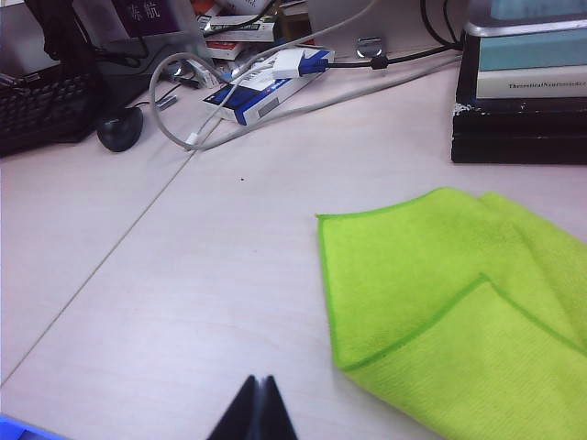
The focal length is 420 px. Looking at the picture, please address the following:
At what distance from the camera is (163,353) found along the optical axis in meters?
0.33

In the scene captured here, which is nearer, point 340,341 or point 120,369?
point 340,341

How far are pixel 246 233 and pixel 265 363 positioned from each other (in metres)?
0.14

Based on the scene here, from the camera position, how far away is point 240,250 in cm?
39.3

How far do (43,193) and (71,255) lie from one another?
17.2cm

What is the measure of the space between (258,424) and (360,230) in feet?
0.96

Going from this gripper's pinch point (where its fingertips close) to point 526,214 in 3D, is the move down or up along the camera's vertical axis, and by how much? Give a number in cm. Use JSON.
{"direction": "up", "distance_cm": 4.1}

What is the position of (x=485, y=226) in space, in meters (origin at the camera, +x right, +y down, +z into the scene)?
(0.142, 0.006, 0.319)

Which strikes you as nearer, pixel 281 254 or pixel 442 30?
pixel 281 254

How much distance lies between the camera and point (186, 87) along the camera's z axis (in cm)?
73.2

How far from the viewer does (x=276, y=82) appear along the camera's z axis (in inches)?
23.68

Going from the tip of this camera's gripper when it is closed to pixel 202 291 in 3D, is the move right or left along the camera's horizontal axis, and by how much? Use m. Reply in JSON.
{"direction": "left", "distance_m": 0.076}

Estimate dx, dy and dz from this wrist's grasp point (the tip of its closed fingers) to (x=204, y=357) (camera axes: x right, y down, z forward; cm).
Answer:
(-6.2, 6.8, 22.1)

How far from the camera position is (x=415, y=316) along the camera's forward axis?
292 millimetres

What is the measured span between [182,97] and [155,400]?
20.83 inches

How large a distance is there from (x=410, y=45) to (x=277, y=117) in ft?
0.77

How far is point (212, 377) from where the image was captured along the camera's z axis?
0.30 m

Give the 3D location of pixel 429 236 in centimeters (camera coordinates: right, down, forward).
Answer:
(10.7, 1.5, 34.0)

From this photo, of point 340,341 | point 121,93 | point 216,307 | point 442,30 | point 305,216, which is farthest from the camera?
point 121,93

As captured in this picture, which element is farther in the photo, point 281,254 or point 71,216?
point 71,216

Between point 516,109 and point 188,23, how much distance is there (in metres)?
0.56

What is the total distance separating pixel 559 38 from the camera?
351mm

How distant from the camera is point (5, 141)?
0.67 m

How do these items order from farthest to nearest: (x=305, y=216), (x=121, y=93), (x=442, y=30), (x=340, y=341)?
(x=121, y=93)
(x=442, y=30)
(x=305, y=216)
(x=340, y=341)

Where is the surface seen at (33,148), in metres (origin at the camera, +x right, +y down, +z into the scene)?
(-0.437, -0.115, 0.690)

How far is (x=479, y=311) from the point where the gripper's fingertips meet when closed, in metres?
0.21

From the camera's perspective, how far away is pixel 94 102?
27.35 inches
